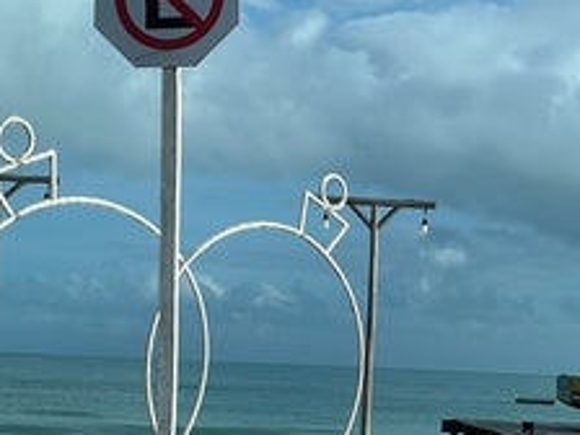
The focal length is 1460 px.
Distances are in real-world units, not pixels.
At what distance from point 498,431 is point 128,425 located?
33427mm

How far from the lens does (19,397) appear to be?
6123 cm

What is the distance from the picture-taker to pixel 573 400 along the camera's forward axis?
49.1ft

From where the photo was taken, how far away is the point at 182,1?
173 inches

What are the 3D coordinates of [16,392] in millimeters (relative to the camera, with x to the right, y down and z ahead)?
(-11928, 7677, 65088)

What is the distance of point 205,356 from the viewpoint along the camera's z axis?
1137 centimetres

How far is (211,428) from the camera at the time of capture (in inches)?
1858

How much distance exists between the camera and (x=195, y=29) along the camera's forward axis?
14.5 ft

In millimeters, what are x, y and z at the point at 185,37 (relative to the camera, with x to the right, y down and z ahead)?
(-312, -540, 4422)

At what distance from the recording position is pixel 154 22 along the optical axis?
4.45m

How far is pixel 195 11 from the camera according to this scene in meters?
4.39

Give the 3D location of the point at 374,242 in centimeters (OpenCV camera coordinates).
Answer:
(82, 24, 1411)

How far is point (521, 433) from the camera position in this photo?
14250 millimetres
